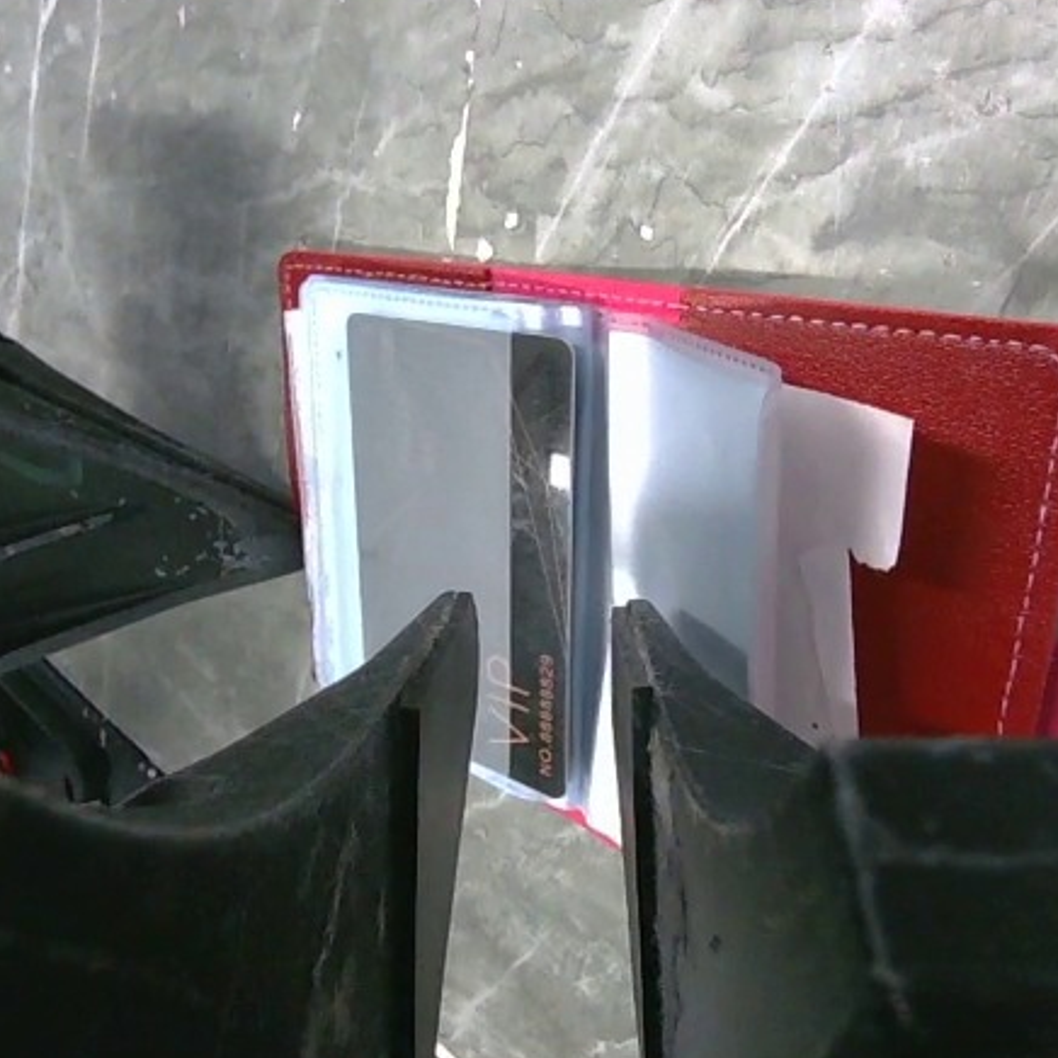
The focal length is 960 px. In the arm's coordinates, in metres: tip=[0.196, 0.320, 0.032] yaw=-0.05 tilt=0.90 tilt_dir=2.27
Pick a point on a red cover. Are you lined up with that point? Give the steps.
Red cover: at (1003, 396)
Where the gripper would land if lowered straight down: (604, 589)
Gap right in the image: about 0.056 m
Gap up in the image: about 0.037 m
Image right, in the arm's axes = (cos(yaw), sin(yaw)) = (cos(-0.05), sin(-0.05)) = (0.999, -0.050)
Image up, in the arm's axes = (-sin(yaw), cos(yaw)) = (0.050, 0.999)
Move = gap right * image right + gap up * image up = 0.056 * (0.999, -0.050) + 0.037 * (0.050, 0.999) = (0.058, 0.034) m
New position = tip + move = (0.196, 0.320) + (0.058, 0.034) = (0.254, 0.354) m
Length of the move = sqrt(0.058^2 + 0.034^2) = 0.067 m
Lined up (within 0.02 m)? 0.067 >= 0.02, so no
